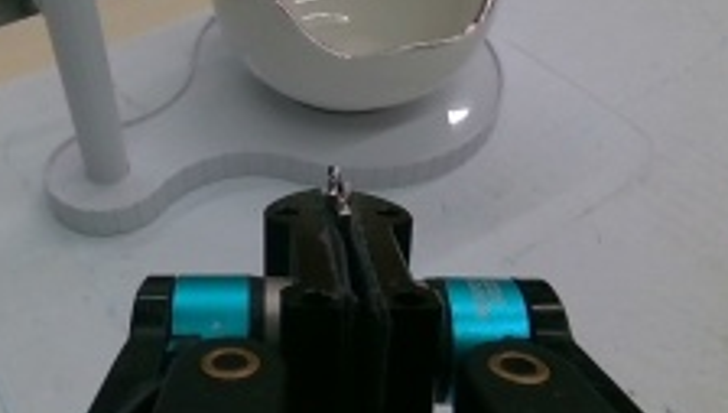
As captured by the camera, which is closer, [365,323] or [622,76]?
[365,323]

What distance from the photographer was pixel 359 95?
1.053ft

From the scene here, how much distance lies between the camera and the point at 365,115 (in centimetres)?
36.0

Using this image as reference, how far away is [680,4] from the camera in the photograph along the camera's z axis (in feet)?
1.597

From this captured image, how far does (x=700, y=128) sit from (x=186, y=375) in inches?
15.45

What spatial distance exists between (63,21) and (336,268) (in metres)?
0.202

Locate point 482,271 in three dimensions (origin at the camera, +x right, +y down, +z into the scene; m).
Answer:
(0.050, 0.029, 0.319)

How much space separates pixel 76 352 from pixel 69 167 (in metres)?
0.092

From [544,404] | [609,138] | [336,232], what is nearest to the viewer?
[544,404]

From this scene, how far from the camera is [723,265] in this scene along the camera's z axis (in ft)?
1.114

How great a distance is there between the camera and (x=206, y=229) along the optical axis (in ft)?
1.034

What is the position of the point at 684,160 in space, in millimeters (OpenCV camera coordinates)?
(160, -23, 385)

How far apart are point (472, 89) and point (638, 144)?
0.294ft

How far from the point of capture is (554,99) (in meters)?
0.407

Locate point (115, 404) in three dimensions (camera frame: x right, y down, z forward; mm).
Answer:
(-26, 21, 71)

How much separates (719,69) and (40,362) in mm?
403

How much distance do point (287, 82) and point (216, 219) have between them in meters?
0.071

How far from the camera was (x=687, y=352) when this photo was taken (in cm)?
30.5

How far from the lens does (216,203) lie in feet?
1.072

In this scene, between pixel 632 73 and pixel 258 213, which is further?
pixel 632 73

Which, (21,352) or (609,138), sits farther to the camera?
(609,138)

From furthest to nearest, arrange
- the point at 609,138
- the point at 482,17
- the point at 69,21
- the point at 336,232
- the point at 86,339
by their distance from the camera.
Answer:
the point at 609,138 > the point at 482,17 > the point at 86,339 > the point at 69,21 > the point at 336,232

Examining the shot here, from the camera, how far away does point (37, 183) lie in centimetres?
31.9
